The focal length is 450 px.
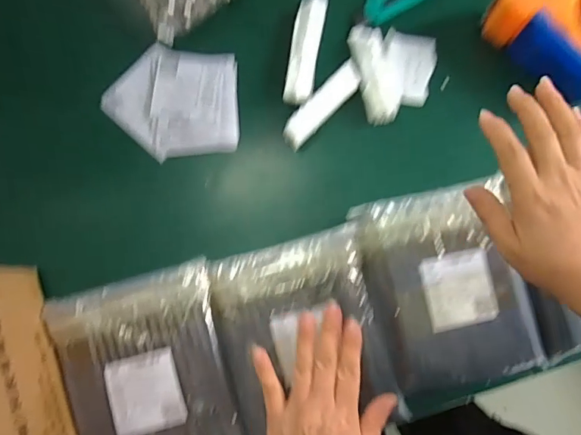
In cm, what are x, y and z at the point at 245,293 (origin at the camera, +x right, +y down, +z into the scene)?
(-3.9, 7.1, 41.0)

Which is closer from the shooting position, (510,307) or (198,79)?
(510,307)

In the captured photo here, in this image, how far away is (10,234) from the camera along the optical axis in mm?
575

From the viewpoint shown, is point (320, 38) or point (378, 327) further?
point (320, 38)

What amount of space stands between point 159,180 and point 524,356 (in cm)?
49.1

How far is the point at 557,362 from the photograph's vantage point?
384mm

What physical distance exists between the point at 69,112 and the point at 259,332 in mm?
361

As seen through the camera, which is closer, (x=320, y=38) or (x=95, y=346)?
(x=95, y=346)

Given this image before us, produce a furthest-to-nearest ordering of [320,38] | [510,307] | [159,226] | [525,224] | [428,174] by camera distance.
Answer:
[159,226]
[428,174]
[320,38]
[510,307]
[525,224]

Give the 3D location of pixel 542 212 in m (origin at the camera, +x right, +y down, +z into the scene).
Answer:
(0.168, -0.003, 0.279)

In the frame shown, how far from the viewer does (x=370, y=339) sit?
403mm

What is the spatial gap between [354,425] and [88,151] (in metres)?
0.46

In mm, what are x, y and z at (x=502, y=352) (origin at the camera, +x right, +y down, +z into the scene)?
(194, 123, 377)

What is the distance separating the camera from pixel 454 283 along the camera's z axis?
0.39 metres

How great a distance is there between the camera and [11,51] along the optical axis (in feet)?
1.74

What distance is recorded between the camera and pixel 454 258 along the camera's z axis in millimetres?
396

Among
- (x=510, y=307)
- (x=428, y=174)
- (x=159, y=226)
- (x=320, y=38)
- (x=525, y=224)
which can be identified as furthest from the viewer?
(x=159, y=226)

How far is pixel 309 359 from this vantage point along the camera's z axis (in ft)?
1.14

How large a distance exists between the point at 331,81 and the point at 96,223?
37.0 cm

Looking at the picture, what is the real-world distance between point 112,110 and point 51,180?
0.556 feet

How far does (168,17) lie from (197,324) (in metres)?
0.29

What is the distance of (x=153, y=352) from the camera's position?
41.0 centimetres

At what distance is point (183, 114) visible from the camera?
1.510ft
